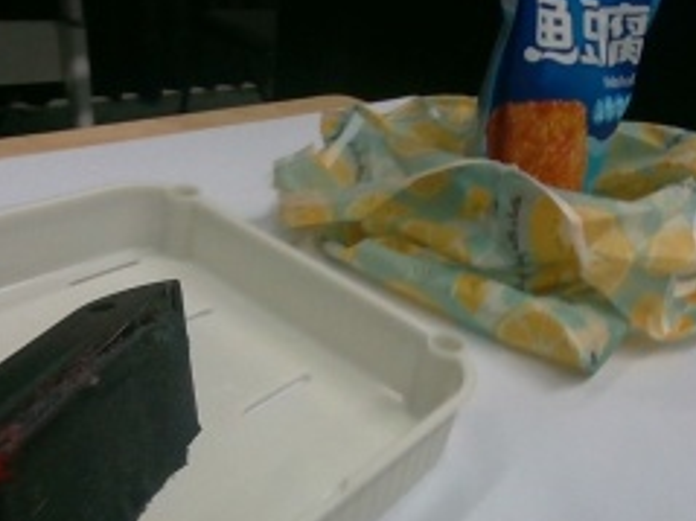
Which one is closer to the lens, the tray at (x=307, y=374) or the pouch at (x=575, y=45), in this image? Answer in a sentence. In the depth comparison of the tray at (x=307, y=374) and the pouch at (x=575, y=45), the closer one is the tray.
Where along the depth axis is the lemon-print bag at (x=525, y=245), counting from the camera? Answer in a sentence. The camera is separated from the lemon-print bag at (x=525, y=245) by 12.5 in.
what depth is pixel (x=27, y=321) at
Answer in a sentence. The estimated depth of pixel (x=27, y=321) from the camera is 11.2 in.
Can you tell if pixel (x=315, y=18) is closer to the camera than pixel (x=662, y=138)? No.
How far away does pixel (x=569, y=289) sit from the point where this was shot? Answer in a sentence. The camera sees pixel (x=569, y=289) at a depth of 12.7 in.
